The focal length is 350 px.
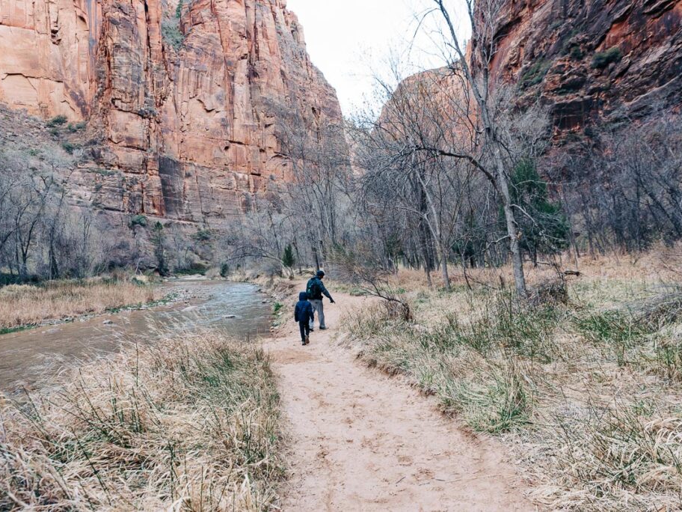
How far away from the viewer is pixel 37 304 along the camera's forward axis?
1550 centimetres

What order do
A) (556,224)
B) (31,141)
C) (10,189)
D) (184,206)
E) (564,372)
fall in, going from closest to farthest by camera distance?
(564,372)
(556,224)
(10,189)
(31,141)
(184,206)

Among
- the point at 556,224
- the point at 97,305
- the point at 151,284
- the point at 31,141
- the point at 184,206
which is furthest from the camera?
the point at 184,206

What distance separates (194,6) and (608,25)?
72.9 meters

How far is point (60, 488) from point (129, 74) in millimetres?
68204

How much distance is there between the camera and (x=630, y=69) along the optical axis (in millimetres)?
22548

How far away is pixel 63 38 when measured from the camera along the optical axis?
53.6 metres

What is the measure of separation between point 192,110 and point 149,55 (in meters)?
10.2

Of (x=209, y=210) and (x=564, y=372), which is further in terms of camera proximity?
(x=209, y=210)

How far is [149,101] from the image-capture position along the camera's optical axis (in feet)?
187

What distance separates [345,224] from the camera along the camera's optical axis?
2641 centimetres

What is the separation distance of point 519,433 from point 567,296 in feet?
15.2

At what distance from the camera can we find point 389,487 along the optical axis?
9.25 feet

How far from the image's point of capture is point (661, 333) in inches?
153

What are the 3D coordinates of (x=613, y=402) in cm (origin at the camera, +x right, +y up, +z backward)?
(232, -125, -296)

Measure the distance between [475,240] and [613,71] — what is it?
19.4 metres

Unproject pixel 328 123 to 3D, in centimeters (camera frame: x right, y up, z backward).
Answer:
(-85, 909, -2399)

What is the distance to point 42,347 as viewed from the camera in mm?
10523

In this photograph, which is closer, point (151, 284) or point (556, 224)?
point (556, 224)

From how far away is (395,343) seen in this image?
636 cm

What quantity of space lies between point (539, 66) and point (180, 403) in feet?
110

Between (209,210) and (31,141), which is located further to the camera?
(209,210)

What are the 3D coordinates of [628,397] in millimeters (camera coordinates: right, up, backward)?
(2471, -1212, -2990)
